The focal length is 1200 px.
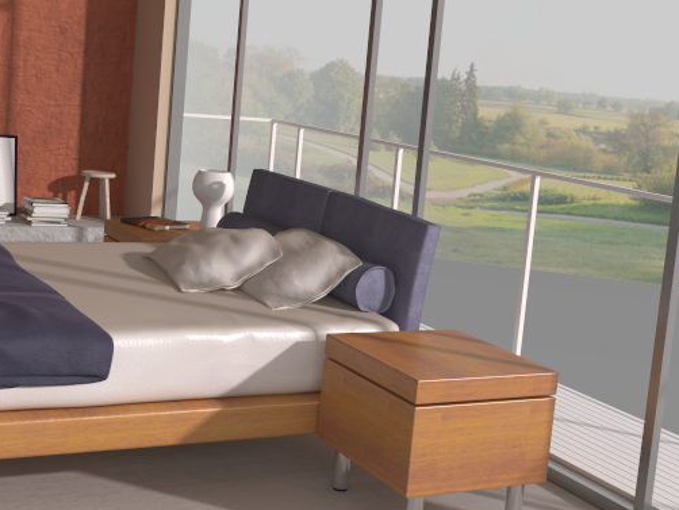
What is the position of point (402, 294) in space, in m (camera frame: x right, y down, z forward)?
(0.25, 0.15, 4.72)

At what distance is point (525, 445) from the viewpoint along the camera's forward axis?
402 cm

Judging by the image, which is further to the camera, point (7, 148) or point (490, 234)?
point (490, 234)

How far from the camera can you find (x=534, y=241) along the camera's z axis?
2470cm

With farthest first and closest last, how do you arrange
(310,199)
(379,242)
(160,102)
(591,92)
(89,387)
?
(591,92)
(160,102)
(310,199)
(379,242)
(89,387)

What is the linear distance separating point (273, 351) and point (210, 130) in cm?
2180

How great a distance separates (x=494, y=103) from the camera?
24475 millimetres

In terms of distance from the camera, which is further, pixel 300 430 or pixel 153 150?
pixel 153 150

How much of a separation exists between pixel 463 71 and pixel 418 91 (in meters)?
1.01

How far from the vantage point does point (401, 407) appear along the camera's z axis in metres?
3.85

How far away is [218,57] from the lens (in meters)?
25.5

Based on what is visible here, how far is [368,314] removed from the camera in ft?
15.3

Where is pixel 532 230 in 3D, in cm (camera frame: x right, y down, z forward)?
(97, -12, 601)

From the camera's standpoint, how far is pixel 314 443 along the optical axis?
4.87 meters

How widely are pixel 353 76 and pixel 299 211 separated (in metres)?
19.7

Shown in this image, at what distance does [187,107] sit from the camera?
25.8 m

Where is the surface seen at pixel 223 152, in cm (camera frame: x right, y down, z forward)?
(-248, -221, 2577)

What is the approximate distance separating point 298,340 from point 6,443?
1080 mm

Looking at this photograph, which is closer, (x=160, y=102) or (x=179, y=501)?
(x=179, y=501)

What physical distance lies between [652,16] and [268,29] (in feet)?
25.9

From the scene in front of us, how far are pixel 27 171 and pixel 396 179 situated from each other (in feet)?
9.38

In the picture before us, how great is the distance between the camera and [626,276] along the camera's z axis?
80.1 ft

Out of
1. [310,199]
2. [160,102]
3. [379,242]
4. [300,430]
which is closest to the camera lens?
[300,430]
